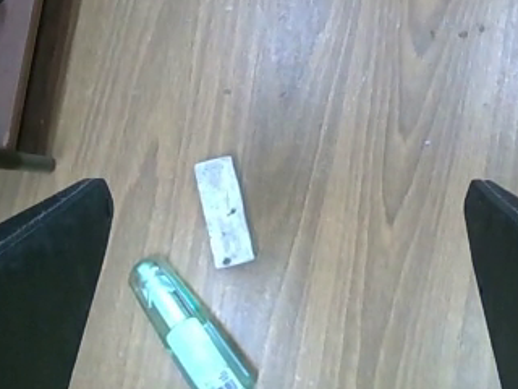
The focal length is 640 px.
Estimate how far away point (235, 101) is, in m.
0.34
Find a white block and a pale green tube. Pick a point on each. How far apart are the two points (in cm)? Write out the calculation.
White block: pixel (217, 175), depth ≈ 32.4 cm
Pale green tube: pixel (214, 367), depth ≈ 30.9 cm
Gap across the image ≈ 9.2 cm
Depth gap = 32.4 - 30.9 = 1.5 cm
Straight-line distance = sqrt(gap across the image^2 + depth gap^2) = sqrt(9.2^2 + 1.5^2) = 9.3 cm
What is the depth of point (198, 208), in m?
0.33
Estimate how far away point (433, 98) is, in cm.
33.9
